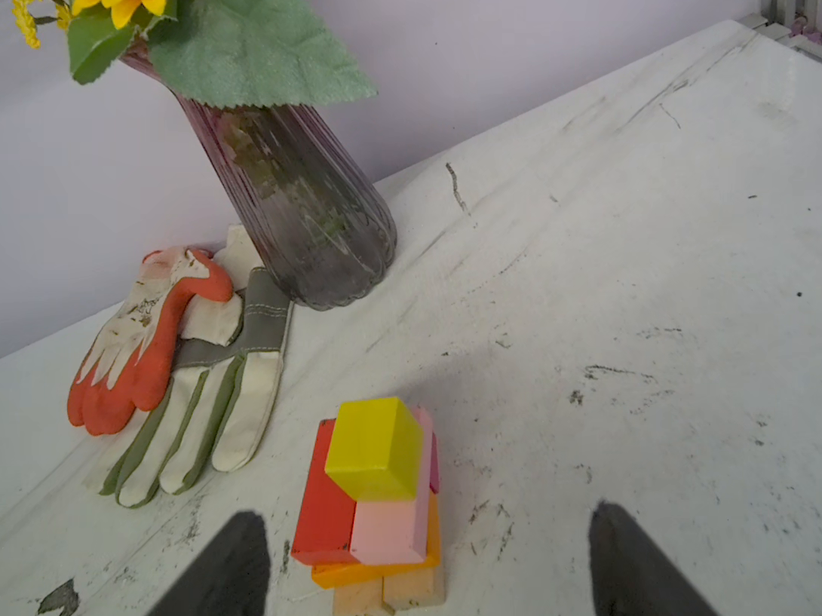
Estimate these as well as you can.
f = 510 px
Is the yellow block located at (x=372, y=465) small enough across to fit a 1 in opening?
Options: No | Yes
No
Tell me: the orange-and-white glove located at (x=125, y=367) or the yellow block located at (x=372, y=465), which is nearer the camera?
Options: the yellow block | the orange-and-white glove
the yellow block
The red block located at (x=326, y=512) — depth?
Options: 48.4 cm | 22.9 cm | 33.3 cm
22.9 cm
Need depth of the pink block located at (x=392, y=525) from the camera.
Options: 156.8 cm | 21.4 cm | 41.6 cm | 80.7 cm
21.4 cm
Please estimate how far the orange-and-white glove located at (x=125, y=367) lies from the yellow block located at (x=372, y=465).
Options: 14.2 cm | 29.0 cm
29.0 cm
